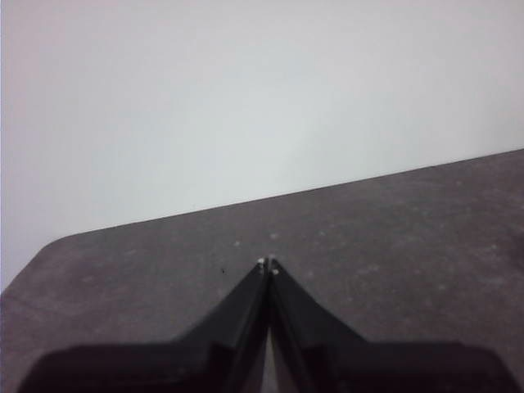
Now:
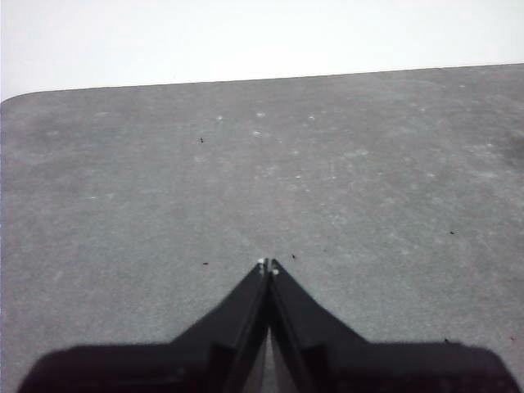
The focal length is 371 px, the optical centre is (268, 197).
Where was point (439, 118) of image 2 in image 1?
[441, 221]
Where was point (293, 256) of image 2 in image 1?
out of view
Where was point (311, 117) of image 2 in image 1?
[321, 233]
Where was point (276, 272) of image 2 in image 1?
on the gripper
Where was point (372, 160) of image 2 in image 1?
[384, 275]
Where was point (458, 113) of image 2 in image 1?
[459, 214]
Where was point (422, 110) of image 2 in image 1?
[424, 214]
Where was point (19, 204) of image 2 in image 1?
hidden
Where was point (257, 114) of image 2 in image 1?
[271, 235]
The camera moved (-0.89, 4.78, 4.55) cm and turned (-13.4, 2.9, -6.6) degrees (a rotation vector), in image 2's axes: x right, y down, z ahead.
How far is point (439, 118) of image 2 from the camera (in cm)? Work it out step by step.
In image 1: (441, 221)
Lens distortion: small
Corrected for the turn = (441, 221) rotated by (13.4, -2.9, 6.6) degrees = (421, 153)
Disparity in y = 153 − 118 = 35 px
Pixels from centre = 153 − 197 = -44 px
Depth = (focal length × move down − pixels from centre × move ahead) / disparity = (371 × 4.78 − (-44) × 4.55) / 35 = (1773.38 − (-200.2)) / 35 = 1973.58 / 35 = 56.4 cm
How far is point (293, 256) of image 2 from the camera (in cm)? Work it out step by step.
In image 1: out of view, so can't triangulate
Depth ≈ 31.2 cm
